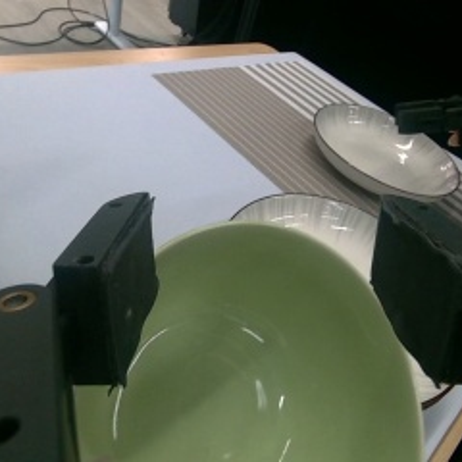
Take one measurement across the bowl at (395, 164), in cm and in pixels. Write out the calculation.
Actual span ≈ 17.5 cm
Edge pixels: (314, 115), (451, 194)
Span in the image = √((451 − 314)² + (194 − 115)²) = 158 px
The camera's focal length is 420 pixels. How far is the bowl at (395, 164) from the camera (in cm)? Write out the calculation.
Depth = focal length × actual span / span in the image = 420 × 17.5 / 158 = 46.5 cm
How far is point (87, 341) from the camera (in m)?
0.077
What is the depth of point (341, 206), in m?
0.355
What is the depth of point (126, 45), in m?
2.070
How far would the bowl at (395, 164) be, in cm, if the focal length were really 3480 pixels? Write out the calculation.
Depth = focal length × actual span / span in the image = 3480 × 17.5 / 158 = 385.4 cm
